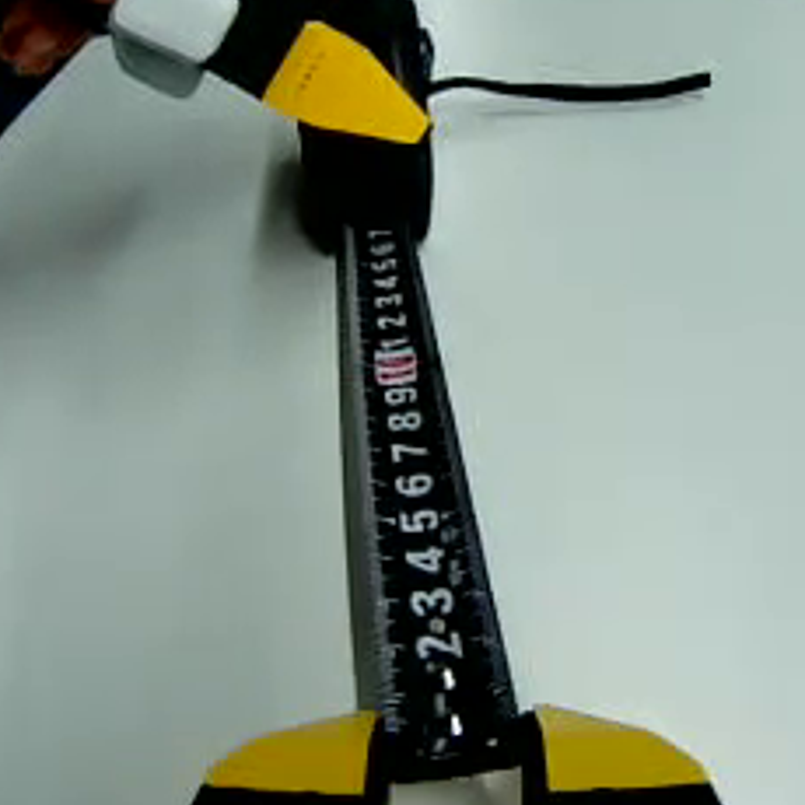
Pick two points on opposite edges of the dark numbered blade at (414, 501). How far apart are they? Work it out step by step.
Real span ≈ 2.5 cm
Edge pixels: (352, 516), (468, 490)
Span in pixels = √((468 − 352)² + (516 − 490)²) = 119 px
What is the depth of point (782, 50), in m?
0.42
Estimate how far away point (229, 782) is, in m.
0.08
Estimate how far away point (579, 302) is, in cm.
22.8
